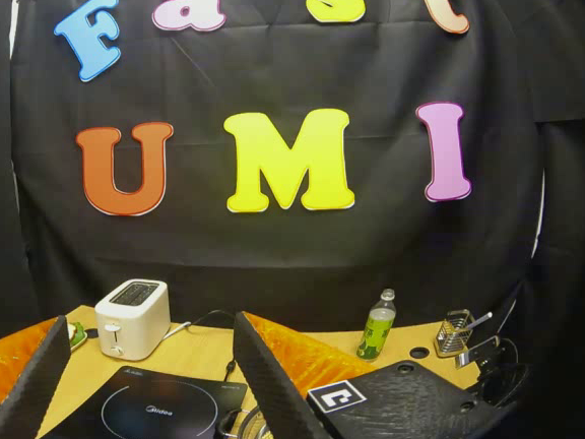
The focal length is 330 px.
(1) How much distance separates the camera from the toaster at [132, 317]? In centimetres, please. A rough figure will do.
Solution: 58 cm
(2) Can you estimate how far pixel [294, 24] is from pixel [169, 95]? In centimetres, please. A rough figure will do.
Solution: 43 cm
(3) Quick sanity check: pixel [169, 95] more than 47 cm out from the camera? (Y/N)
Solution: Y
